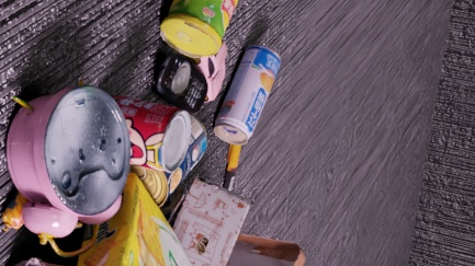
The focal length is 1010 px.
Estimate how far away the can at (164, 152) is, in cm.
112.1
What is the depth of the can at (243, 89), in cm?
137.9
